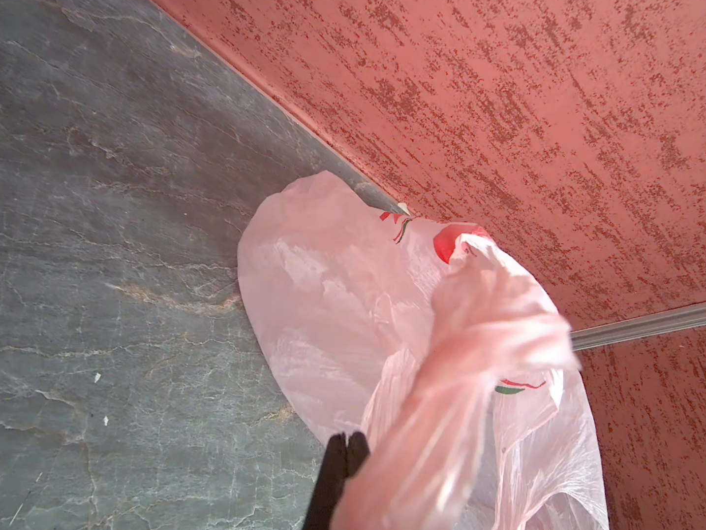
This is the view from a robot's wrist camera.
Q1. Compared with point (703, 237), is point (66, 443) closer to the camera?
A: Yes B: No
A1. A

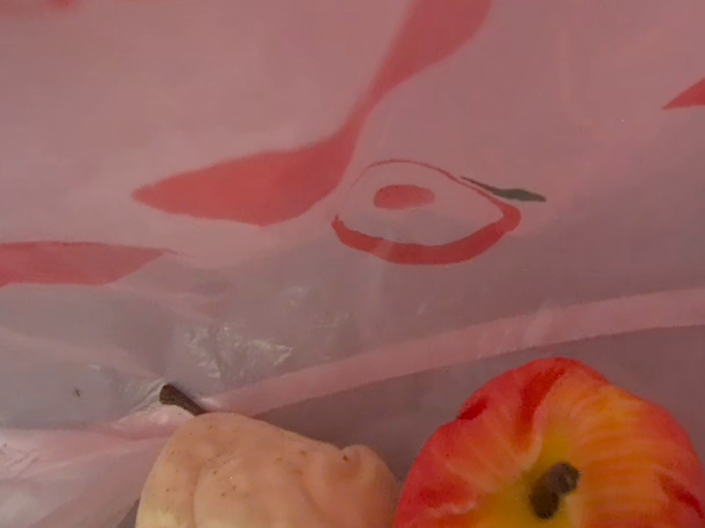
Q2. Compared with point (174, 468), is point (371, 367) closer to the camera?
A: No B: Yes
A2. A

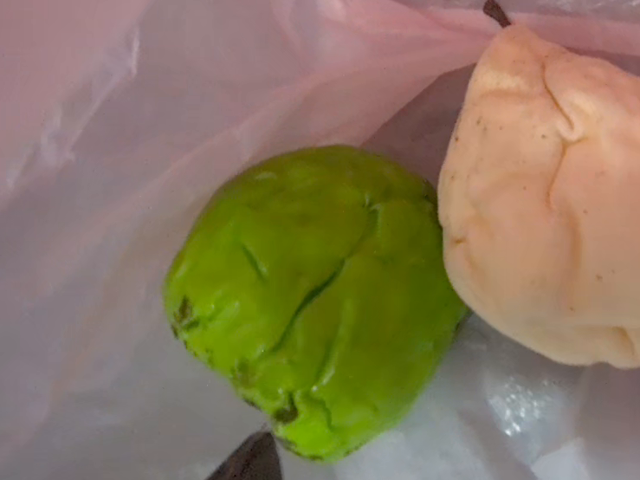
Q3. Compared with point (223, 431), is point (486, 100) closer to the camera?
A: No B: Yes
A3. B

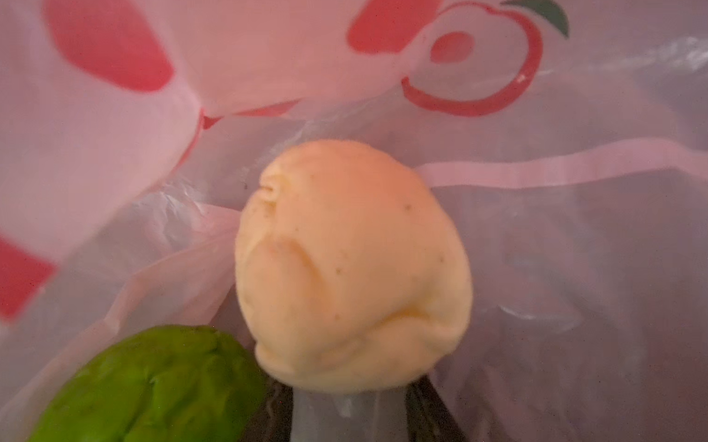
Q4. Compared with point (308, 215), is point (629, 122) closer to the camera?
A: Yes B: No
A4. B

